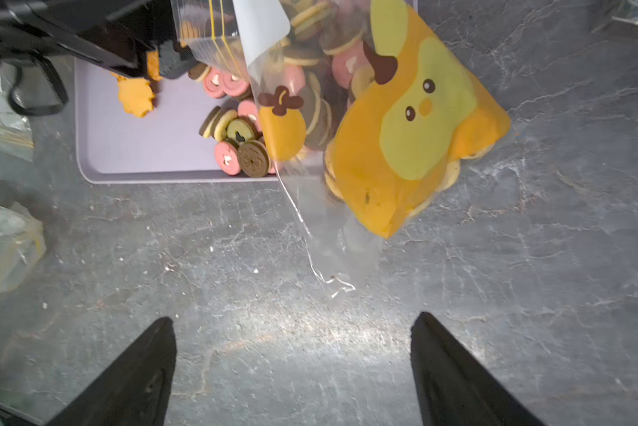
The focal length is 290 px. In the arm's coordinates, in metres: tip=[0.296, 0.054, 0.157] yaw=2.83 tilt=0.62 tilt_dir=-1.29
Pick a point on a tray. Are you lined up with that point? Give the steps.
Tray: pixel (133, 148)
Where the gripper would land if lowered straight down: (359, 250)
Gap right in the picture ≈ -0.252 m
Gap up in the picture ≈ 0.089 m
Picture right, in the arm's axes = (cos(yaw), sin(yaw)) = (cos(2.83), sin(2.83)) = (-0.952, 0.307)
Picture up, in the arm's axes = (-sin(yaw), cos(yaw)) = (-0.307, -0.952)
Move = gap right * picture right + gap up * picture up = -0.252 * (-0.952, 0.307) + 0.089 * (-0.307, -0.952) = (0.213, -0.162) m
Goal = tip + move = (0.296, 0.054) + (0.213, -0.162) = (0.509, -0.108) m
Distance to move = sqrt(0.213^2 + (-0.162)^2) = 0.268 m
Lined up (within 0.02 m)? 0.268 >= 0.02, so no
